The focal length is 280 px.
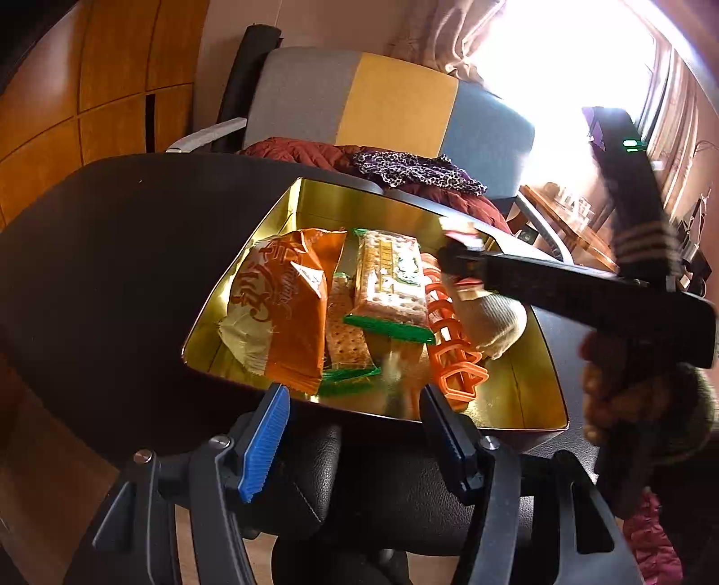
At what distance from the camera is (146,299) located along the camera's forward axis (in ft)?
0.680

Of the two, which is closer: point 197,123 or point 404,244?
point 404,244

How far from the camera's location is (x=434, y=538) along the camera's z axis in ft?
0.447

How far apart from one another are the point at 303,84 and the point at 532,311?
1056mm

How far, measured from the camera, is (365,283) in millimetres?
185

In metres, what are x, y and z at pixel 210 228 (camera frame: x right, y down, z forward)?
(-0.178, -0.106, 0.296)

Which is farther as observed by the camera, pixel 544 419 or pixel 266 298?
pixel 544 419

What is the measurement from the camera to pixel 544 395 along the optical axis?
19.2 cm

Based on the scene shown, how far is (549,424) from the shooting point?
174 mm

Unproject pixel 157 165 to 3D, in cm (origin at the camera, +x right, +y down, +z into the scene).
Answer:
(-41.3, -31.2, 41.0)

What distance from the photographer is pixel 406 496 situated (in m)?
0.156

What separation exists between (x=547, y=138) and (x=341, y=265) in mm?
1457

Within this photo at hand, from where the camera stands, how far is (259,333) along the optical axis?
0.539 ft

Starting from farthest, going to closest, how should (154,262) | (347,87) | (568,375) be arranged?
(347,87), (568,375), (154,262)

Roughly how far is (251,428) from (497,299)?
17.3 centimetres

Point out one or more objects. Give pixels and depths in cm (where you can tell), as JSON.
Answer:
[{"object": "black table", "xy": [113, 252]}, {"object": "orange plastic rack", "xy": [450, 333], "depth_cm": 19.5}, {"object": "green-edged cracker pack", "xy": [389, 284], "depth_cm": 18.8}, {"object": "cream sock", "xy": [494, 320], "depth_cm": 16.9}, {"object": "gold container", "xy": [517, 396], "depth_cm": 22.4}, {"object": "orange snack bag", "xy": [288, 302], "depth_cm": 15.9}]

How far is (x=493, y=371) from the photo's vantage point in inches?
9.49

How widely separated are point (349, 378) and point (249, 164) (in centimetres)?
47.5
